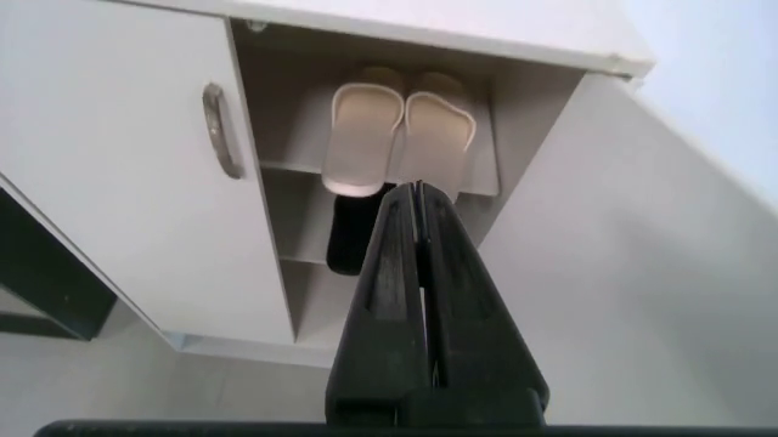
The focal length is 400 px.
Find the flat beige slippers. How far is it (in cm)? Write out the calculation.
Pixel: (364, 128)
Opposite edges: (332, 126), (393, 135)
Apparent size = sqrt((393 - 332)^2 + (135 - 126)^2) = 62 px
Actual size ≈ 8.6 cm
Depth = focal length * actual size / apparent size = 400 * 8.6 / 62 = 55.5 cm
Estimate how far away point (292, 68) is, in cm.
62.5
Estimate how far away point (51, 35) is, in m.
0.339
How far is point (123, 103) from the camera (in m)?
0.388
